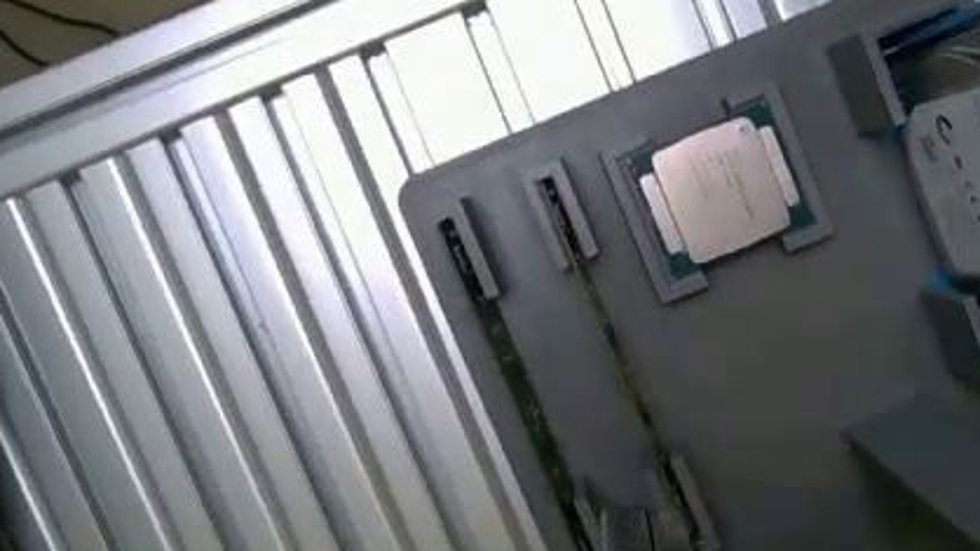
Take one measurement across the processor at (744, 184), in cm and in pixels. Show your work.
True size ≈ 5.8 cm
Edges: (648, 231), (800, 158)
Size in pixels = sqrt((800 - 648)^2 + (231 - 158)^2) = 169 px
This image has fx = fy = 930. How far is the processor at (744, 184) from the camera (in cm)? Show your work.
Distance from the camera = focal length * true size / size in pixels = 930 * 5.8 / 169 = 31.9 cm
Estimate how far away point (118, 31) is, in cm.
113.6
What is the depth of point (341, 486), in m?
0.342
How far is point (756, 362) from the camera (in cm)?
33.2
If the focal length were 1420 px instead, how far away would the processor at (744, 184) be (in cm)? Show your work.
Distance from the camera = focal length * true size / size in pixels = 1420 * 5.8 / 169 = 48.7 cm
